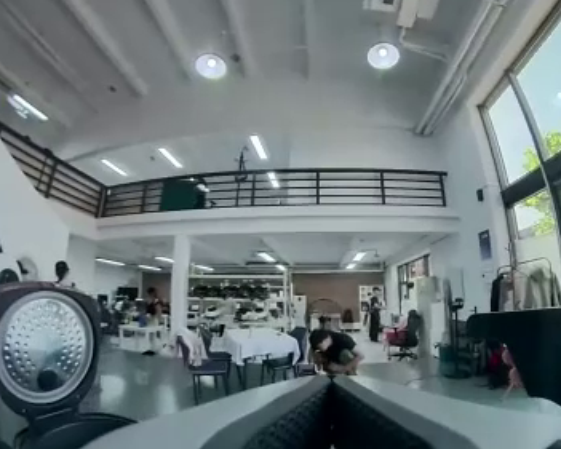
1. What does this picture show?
A wide-angle view of a large, high-ceilinged workshop with white walls, a railed upper level, tables and chairs, and a person in dark clothes bending down near the middle.
2. For the log: distance between the spot at pixel 186,270 and the railed mezzanine located at 291,189?
2.56 m.
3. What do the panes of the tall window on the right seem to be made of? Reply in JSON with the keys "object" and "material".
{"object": "window panes", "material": "glass"}
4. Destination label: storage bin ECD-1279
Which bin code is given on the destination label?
Bin ECD-1279
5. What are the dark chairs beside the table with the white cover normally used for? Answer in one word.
Sitting
